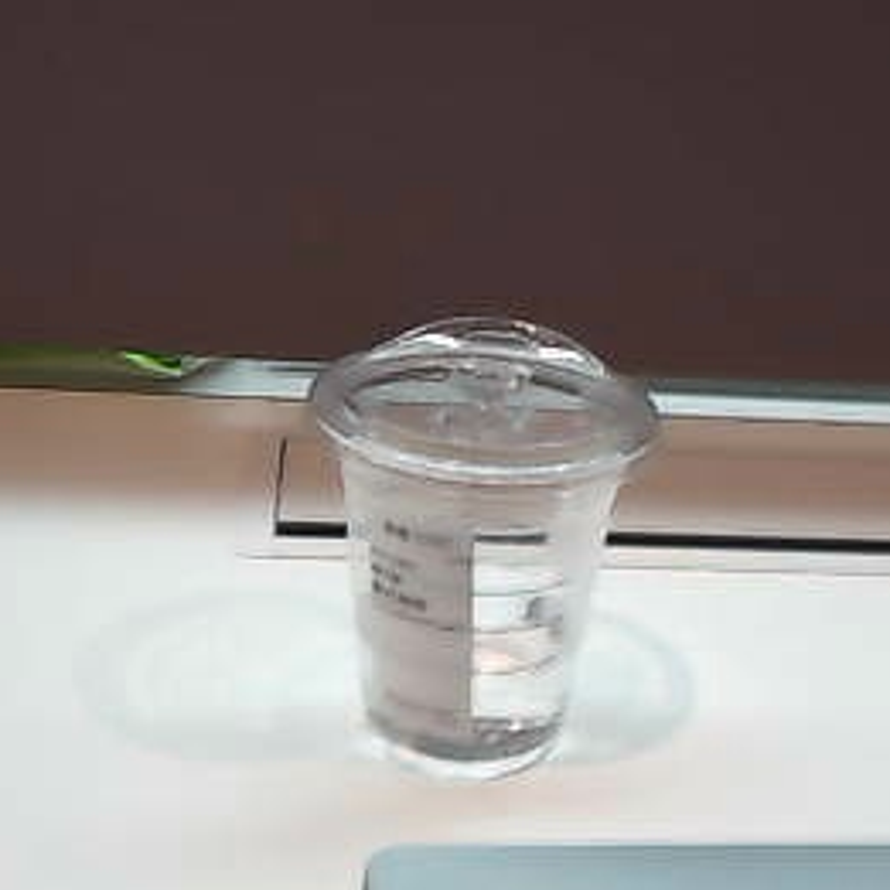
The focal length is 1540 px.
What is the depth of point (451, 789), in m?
0.432
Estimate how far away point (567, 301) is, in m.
0.668
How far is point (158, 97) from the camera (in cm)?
60.9
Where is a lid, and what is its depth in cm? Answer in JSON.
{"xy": [496, 404], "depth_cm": 40.7}
